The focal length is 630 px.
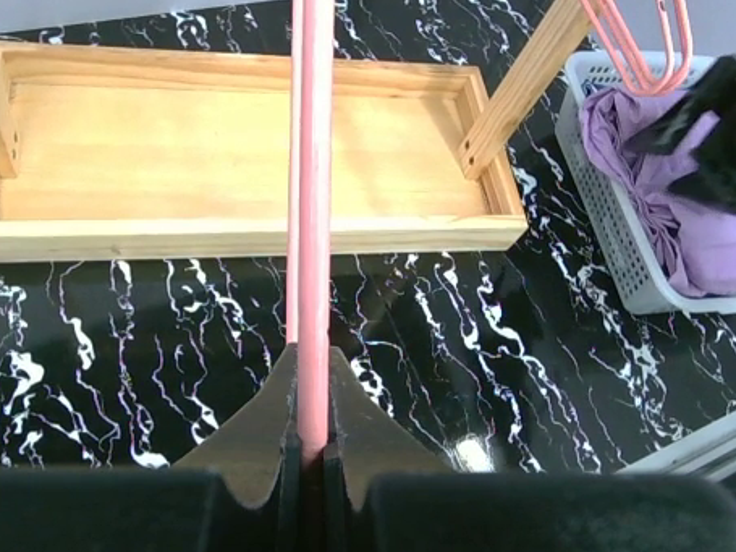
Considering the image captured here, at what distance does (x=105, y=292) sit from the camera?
598mm

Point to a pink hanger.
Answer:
(313, 120)

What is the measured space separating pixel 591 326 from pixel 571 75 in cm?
29.7

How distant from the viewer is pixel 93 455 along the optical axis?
0.532 m

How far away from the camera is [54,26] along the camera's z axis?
0.723 metres

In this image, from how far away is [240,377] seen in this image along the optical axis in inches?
23.55

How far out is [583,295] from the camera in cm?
75.3

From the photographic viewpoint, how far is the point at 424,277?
0.704m

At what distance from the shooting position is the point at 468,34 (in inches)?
35.73

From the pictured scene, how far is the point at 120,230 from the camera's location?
57.6cm

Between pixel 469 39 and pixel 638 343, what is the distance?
474 millimetres

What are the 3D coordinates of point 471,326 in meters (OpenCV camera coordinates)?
(0.111, 0.054, 0.692)

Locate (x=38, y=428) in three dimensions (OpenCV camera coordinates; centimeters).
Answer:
(-28.7, 13.2, 52.8)

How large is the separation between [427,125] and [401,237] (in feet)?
0.637

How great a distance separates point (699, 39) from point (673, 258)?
38.2 centimetres

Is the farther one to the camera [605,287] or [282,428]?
[605,287]

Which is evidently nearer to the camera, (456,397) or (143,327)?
(143,327)
